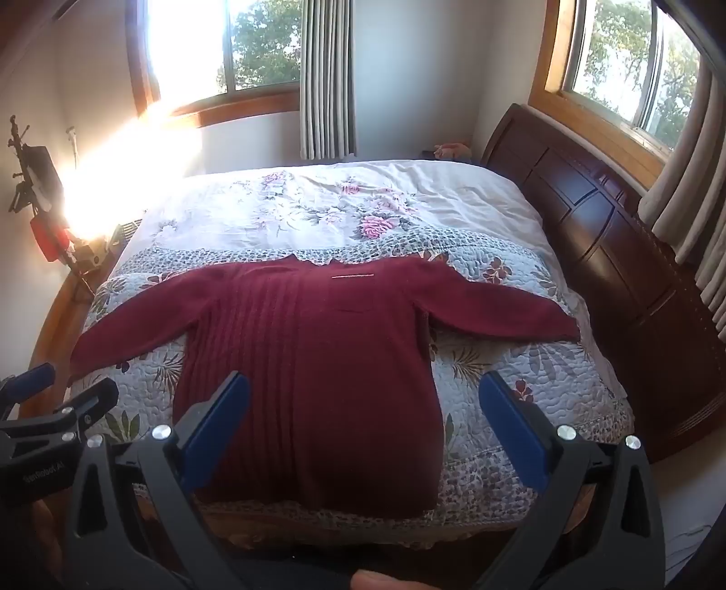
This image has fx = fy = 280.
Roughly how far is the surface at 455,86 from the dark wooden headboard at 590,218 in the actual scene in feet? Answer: 4.7 feet
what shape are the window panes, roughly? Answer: roughly rectangular
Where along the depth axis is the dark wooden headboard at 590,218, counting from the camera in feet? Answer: 2.6 feet
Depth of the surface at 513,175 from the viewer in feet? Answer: 4.0 feet
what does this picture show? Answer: a dark red long-sleeved sweater is spread out on a bed in a sunny bedroom, with gripper jaws in the foreground.
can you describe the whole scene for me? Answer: it's a bedroom with a bed covered in floral bedding, and a long-sleeved garment is laid flat on top with its sleeves stretched out. sunlight comes in through windows with wooden frames and light curtains, and a dark wooden headboard is on the right. black gripper arms with blue pads reach in from the bottom of the view.
